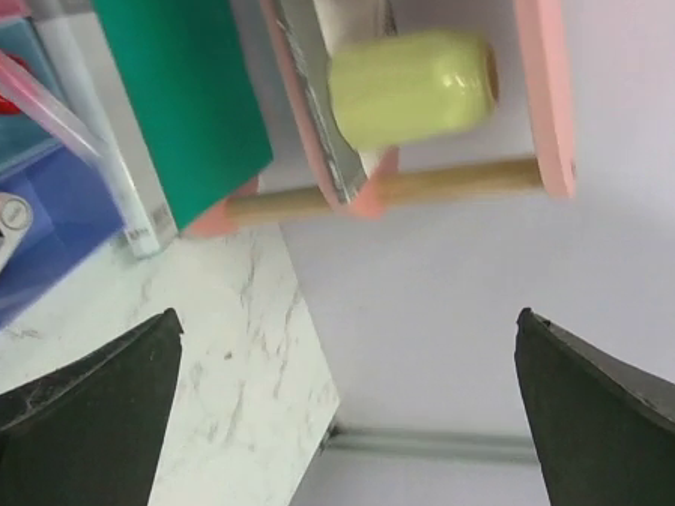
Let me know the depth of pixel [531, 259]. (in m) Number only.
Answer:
0.641
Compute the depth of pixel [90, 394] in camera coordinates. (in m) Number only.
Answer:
0.099
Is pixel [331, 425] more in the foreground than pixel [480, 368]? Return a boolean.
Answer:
false
